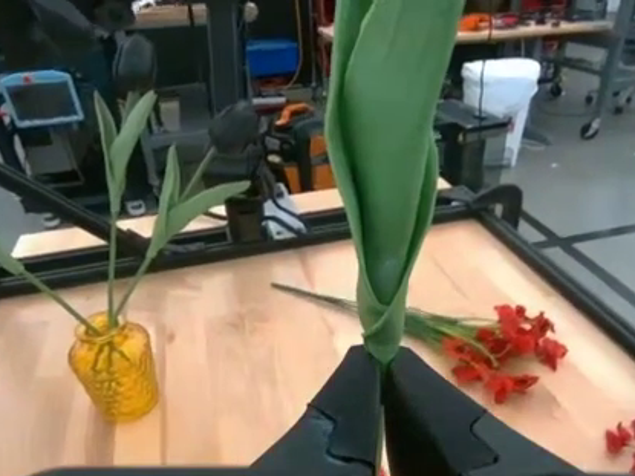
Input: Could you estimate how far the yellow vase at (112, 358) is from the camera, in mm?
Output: 443 mm
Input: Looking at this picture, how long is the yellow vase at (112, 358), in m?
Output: 0.107 m
